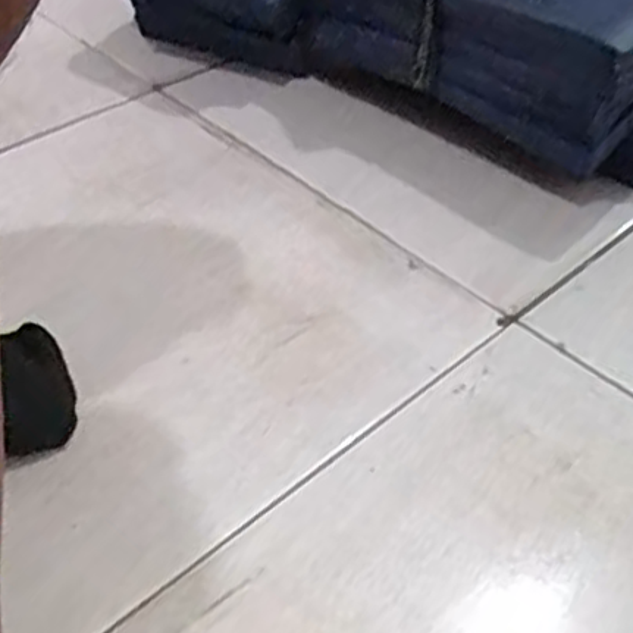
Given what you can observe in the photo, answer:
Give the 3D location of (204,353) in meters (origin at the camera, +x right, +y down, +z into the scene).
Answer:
(-0.070, 0.023, 0.575)

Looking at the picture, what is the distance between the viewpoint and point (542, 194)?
726 mm

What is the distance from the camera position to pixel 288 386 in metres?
0.563

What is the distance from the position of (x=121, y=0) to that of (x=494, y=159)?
382 mm

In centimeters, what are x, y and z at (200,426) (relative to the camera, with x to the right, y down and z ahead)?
(-6.8, 6.5, 54.2)

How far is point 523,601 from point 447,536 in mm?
51

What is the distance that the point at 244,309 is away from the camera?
1.991ft

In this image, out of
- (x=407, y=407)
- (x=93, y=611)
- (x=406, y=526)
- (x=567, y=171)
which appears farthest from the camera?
(x=567, y=171)

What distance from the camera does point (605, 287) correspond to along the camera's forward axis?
63.7cm

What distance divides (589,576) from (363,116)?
0.460 meters

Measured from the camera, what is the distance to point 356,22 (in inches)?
30.16

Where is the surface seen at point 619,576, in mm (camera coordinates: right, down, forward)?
(158, 136, 485)

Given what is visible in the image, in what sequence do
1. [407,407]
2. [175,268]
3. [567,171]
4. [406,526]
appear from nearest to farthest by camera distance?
[406,526], [407,407], [175,268], [567,171]

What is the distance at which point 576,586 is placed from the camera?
47.9cm

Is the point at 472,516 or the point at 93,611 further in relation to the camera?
the point at 472,516

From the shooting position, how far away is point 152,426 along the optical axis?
537mm

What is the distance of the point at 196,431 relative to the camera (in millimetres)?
540

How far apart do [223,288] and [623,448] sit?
0.273m

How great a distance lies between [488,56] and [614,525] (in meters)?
0.365

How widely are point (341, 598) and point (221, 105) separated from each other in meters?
0.482

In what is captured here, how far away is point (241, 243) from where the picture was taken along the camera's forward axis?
655mm

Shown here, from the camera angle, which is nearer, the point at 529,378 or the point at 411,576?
the point at 411,576
